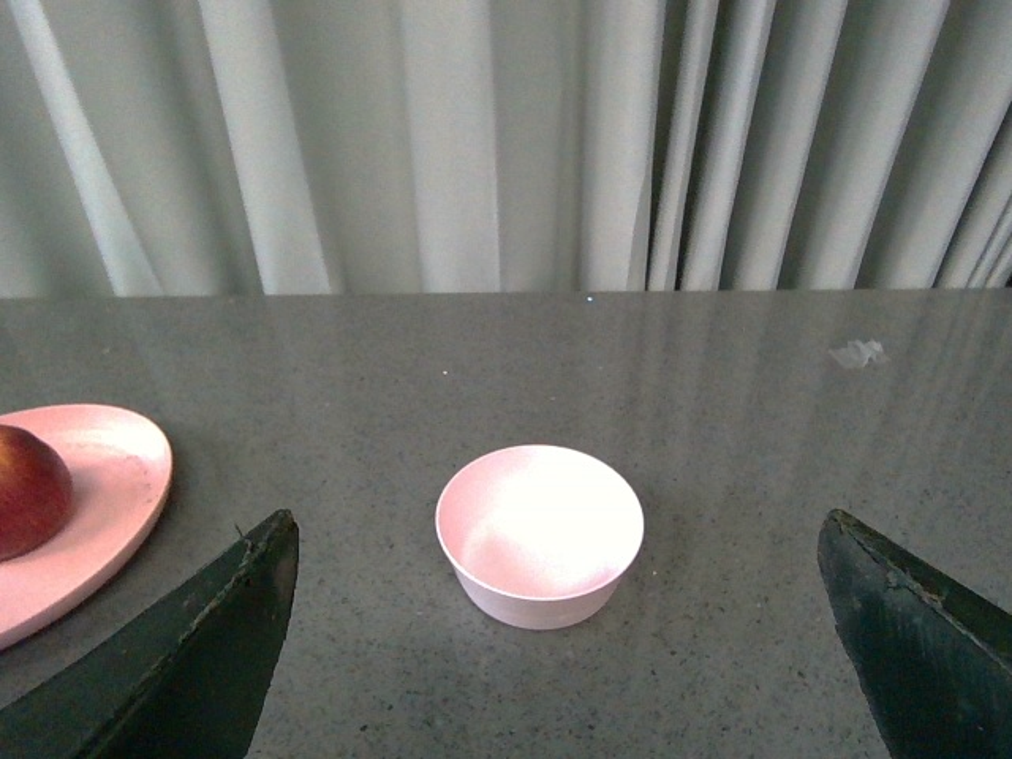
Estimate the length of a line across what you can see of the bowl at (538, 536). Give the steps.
Actual span ≈ 11.9 cm
Edge pixels: (503, 449), (587, 617)
Apparent span = √((587 - 503)² + (617 - 449)²) = 188 px
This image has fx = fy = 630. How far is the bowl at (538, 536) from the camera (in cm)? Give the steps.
Distance from the camera = focal length · actual span / apparent span = 630 · 11.9 / 188 = 39.9 cm
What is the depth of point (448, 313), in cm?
67.8
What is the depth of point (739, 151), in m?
0.598
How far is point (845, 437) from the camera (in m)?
0.495
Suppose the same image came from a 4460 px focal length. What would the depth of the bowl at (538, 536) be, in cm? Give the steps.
Distance from the camera = focal length · actual span / apparent span = 4460 · 11.9 / 188 = 282.3 cm
